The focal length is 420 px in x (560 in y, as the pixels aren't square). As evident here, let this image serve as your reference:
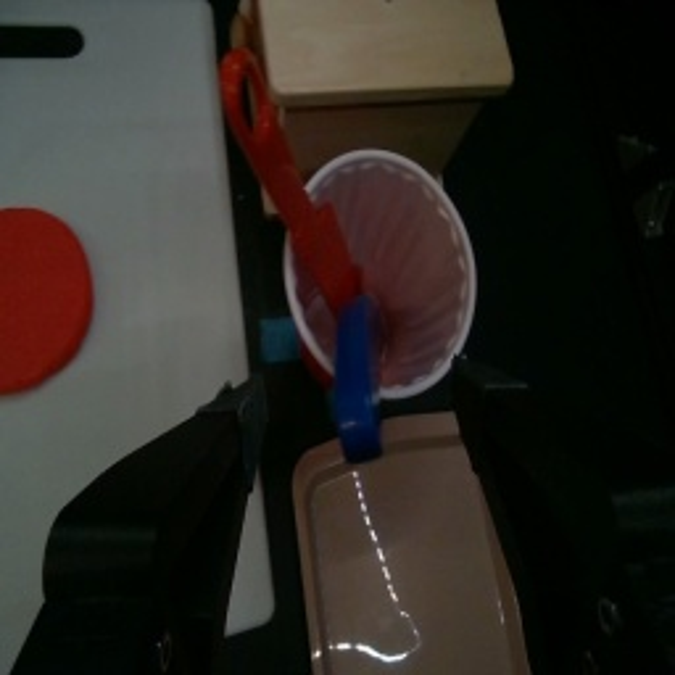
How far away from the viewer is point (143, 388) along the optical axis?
0.28 meters

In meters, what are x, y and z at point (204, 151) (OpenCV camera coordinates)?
(-0.107, -0.109, 0.326)

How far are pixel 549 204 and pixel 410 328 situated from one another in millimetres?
222

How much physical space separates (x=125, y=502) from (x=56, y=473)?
228 millimetres

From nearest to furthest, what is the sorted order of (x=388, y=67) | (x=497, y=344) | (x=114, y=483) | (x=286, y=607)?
(x=114, y=483) < (x=388, y=67) < (x=286, y=607) < (x=497, y=344)

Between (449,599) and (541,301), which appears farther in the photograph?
(541,301)

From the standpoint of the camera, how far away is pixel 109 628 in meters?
0.07

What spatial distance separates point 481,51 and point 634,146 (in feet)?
0.97

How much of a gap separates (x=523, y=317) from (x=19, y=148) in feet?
1.33

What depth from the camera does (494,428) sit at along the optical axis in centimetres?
11.6

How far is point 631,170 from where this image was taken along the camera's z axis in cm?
42.1

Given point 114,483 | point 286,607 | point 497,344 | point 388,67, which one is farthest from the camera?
point 497,344

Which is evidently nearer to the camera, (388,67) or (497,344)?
(388,67)

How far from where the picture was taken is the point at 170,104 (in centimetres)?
32.9

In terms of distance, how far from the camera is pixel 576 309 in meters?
0.37

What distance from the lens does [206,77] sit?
0.34 meters

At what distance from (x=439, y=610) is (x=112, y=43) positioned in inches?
16.21

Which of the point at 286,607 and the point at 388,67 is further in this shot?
the point at 286,607

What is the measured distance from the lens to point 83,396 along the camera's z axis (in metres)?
0.27

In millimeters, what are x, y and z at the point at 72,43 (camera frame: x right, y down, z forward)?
(-211, -173, 324)

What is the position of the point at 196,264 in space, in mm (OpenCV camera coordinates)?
(-105, -39, 304)

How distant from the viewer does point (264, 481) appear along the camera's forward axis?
11.15 inches

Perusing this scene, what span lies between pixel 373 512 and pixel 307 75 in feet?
0.71
